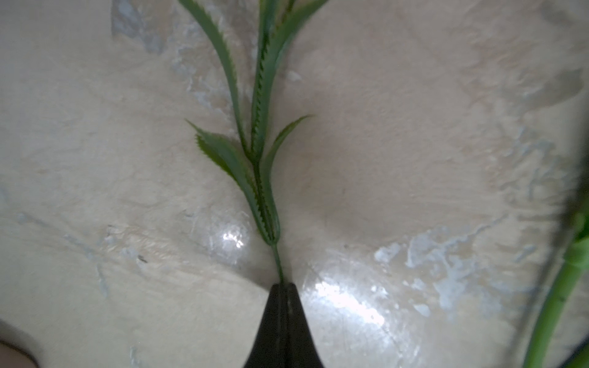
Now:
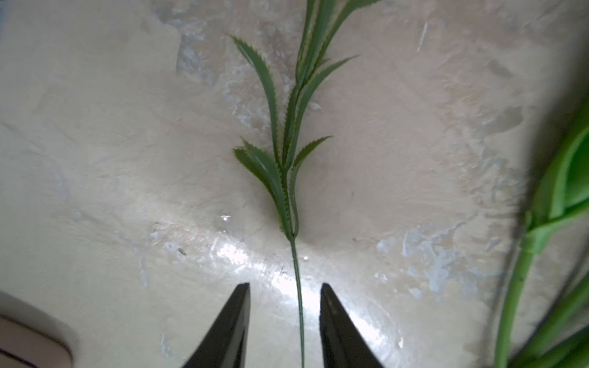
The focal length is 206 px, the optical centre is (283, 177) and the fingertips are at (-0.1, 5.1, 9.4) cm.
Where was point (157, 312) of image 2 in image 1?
[121, 323]
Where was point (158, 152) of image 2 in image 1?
[102, 142]
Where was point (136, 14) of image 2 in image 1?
out of view
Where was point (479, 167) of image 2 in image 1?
[514, 154]
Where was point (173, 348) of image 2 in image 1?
[143, 361]
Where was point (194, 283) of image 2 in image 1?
[159, 293]
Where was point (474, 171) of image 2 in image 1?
[507, 160]
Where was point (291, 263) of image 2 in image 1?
[271, 273]
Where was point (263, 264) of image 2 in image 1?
[237, 273]
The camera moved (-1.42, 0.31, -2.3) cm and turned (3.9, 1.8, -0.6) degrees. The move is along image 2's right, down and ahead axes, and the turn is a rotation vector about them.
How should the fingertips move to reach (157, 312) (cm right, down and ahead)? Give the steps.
Same point in image 1: (121, 323)
Lens distortion: small
With the camera's turn undone = (121, 323) rotated by (-3.9, -1.8, 0.6) degrees = (99, 348)
Shift in x = 99 − 157 = -58 px
Pixels from centre = 99 − 283 = -184 px
Depth = (focal length × move right − pixels from centre × move ahead) ÷ shift = (206 × (-1.42) − (-184) × (-2.3)) ÷ (-58) = (-292.52 − 423.2) ÷ (-58) = -715.72 ÷ (-58) = 12.3 cm
Right of the camera ≈ -7.5 cm
Down from the camera ≈ 7.5 cm
Offset = (right, down, depth) − fingertips = (-7.5, 7.5, 12.3) − (-0.1, 5.1, 9.4) = (-7.4, 2.4, 2.9) cm
Between the fingers? no
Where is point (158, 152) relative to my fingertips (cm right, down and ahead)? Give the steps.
Same point in image 1: (102, 142)
Lens distortion: small
With the camera's turn undone = (102, 142) rotated by (-3.9, -1.8, 0.6) degrees = (92, 154)
Shift in x = 92 − 158 = -66 px
Pixels from centre = 92 − 283 = -191 px
Depth = (focal length × move right − pixels from centre × move ahead) ÷ shift = (206 × (-1.42) − (-191) × (-2.3)) ÷ (-66) = (-292.52 − 439.3) ÷ (-66) = -731.82 ÷ (-66) = 11.1 cm
Right of the camera ≈ -6.7 cm
Down from the camera ≈ -1.2 cm
Offset = (right, down, depth) − fingertips = (-6.7, -1.2, 11.1) − (-0.1, 5.1, 9.4) = (-6.6, -6.3, 1.7) cm
Between the fingers? no
